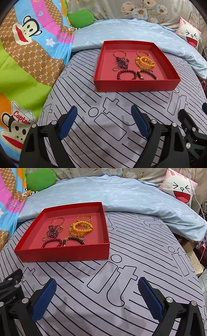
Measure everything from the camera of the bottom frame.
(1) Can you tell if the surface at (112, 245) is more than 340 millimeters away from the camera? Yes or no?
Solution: no
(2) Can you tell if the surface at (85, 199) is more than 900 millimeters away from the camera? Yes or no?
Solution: no
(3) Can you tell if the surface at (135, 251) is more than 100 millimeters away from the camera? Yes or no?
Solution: yes
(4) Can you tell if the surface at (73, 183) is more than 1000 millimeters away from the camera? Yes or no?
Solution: no
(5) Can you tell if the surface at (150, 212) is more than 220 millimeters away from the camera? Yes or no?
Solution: yes
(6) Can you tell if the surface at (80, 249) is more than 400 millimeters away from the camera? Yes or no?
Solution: no
